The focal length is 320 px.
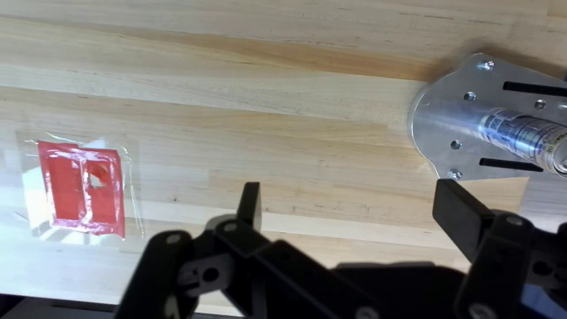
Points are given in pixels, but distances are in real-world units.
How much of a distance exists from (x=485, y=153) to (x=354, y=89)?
0.220 meters

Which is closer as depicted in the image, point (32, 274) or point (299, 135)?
point (299, 135)

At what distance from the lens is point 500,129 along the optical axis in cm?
42.9

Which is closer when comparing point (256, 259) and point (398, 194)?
point (256, 259)

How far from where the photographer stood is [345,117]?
0.489 meters

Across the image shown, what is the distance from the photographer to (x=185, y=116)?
1.634 feet

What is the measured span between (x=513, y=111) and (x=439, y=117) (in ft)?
0.323

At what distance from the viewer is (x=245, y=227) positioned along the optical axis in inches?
4.59

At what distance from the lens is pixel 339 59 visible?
1.518 feet

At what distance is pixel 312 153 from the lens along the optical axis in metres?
0.509

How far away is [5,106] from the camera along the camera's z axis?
0.505 m

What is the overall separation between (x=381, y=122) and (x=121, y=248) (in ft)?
1.626

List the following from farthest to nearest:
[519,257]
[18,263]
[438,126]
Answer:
[18,263] > [438,126] > [519,257]

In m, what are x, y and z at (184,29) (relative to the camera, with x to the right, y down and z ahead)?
(-0.143, -0.184, 0.458)

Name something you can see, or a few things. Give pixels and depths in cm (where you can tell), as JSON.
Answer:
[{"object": "red bull can", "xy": [522, 137]}, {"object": "counter", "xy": [288, 132], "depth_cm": 50.0}]

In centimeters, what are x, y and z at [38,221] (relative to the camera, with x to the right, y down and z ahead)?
(-43.4, 10.7, 57.0)

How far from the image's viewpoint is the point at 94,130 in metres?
0.512

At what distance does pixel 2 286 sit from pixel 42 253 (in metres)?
0.125
